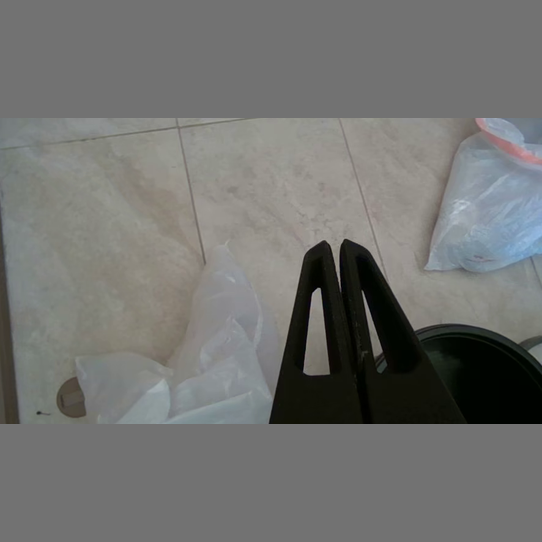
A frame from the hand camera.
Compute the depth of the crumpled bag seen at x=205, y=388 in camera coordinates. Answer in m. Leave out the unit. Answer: 0.432
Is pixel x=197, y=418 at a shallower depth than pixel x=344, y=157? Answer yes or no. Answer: Yes
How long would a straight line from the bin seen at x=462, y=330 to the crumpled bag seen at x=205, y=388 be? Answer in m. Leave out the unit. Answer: 0.281
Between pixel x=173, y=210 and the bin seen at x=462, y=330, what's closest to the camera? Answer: bin seen at x=462, y=330
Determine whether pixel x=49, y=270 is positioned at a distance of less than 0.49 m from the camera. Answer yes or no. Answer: No
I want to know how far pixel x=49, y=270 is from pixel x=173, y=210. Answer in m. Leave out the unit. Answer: 0.211
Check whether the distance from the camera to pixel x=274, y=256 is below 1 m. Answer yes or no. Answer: Yes
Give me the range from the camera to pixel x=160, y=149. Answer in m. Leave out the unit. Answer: 0.732
